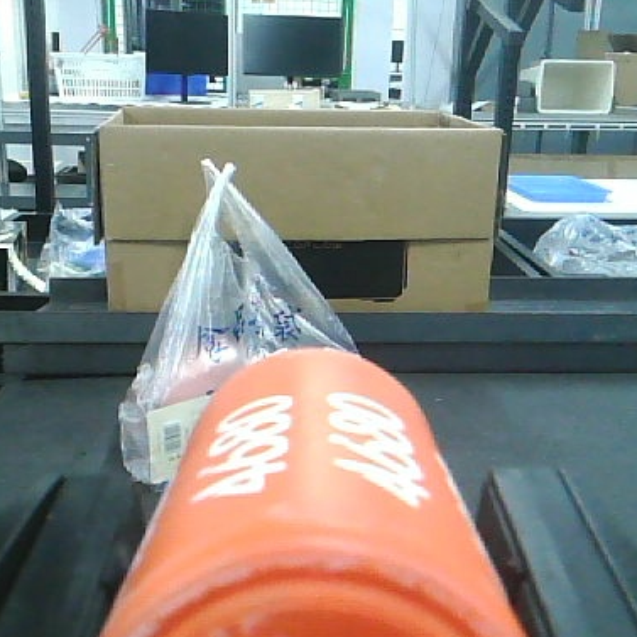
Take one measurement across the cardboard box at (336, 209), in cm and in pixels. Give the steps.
True span ≈ 44.2 cm
Edges: (102, 209), (494, 209)
Span in the image = 494 − 102 = 392 px
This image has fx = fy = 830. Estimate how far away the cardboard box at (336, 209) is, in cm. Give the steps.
Depth = focal length × true span / span in the image = 830 × 44.2 / 392 = 93.6 cm
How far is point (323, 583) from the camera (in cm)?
7.9
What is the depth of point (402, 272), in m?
0.98
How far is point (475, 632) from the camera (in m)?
0.08
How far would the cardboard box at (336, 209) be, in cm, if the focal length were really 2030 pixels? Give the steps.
Depth = focal length × true span / span in the image = 2030 × 44.2 / 392 = 228.9 cm
